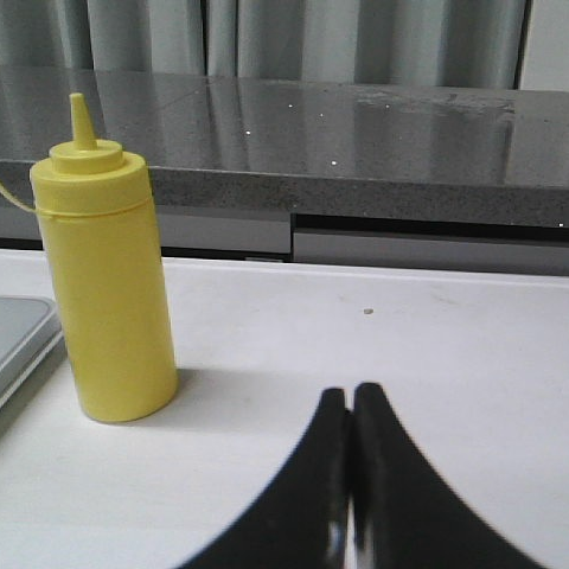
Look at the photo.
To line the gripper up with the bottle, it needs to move 142 mm left.
